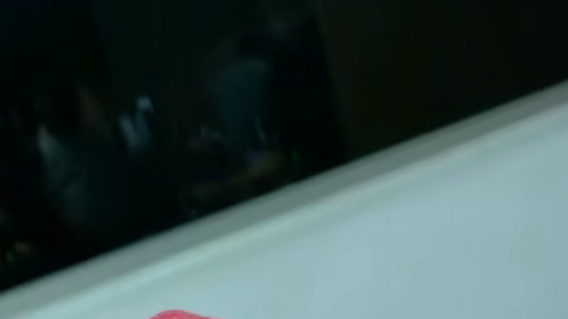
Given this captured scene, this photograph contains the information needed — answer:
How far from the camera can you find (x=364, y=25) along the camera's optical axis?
566 mm

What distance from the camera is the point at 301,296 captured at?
504mm

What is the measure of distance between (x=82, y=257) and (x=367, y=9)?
0.35 metres

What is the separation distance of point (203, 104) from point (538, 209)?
0.37 m

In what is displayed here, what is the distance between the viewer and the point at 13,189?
1.378 ft

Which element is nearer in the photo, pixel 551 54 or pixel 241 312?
pixel 241 312

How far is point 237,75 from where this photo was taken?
0.51m

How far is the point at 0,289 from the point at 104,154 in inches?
5.20

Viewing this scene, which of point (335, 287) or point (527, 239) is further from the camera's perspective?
point (527, 239)

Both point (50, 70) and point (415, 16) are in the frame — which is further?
point (415, 16)

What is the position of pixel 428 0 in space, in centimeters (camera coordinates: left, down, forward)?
(-13.9, -15.6, 60.1)

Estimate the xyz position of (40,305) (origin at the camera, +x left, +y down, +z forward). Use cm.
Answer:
(18.5, 11.1, 41.5)

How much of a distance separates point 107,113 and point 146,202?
0.08 m

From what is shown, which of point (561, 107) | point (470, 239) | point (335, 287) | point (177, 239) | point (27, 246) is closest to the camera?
point (27, 246)

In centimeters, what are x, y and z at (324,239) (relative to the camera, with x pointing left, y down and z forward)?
(-3.4, 7.1, 51.5)

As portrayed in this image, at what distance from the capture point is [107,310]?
428 mm

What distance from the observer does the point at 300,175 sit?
53.7 centimetres

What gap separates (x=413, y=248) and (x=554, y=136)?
0.21 metres

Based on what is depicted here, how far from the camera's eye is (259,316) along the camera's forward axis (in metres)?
0.48

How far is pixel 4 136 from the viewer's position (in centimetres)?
41.6

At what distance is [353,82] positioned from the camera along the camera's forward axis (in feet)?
1.84

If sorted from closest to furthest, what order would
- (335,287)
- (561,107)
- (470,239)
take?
(335,287) < (470,239) < (561,107)

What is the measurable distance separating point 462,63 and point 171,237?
13.89 inches
